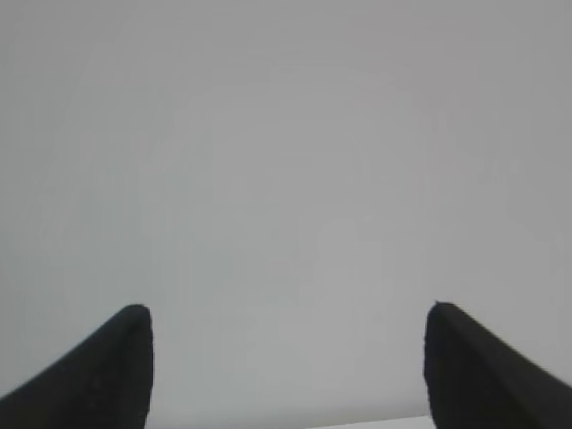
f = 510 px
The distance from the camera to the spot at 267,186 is 46.3 centimeters.
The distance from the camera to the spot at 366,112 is 45.2 centimeters.
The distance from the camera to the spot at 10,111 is 41.7 centimeters.
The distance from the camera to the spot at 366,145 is 46.1 centimeters.
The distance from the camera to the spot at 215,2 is 41.3 centimeters.
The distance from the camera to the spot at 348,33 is 43.1 centimeters.
